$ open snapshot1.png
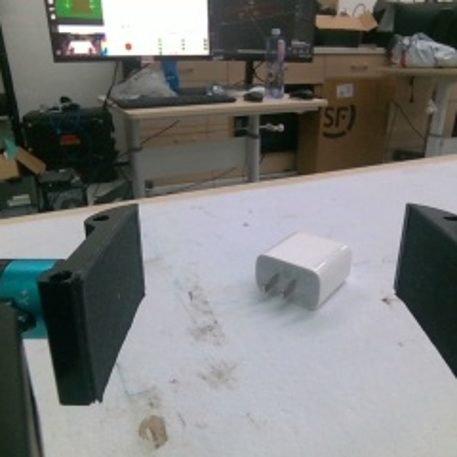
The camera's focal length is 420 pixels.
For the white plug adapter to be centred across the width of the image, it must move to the left.
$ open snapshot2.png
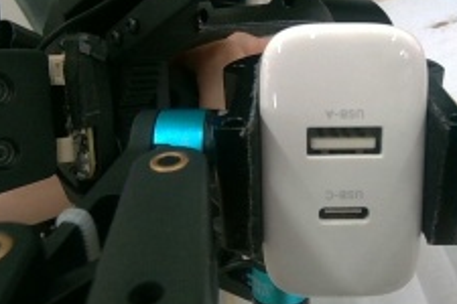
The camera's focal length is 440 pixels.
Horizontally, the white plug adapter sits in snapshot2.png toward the right.
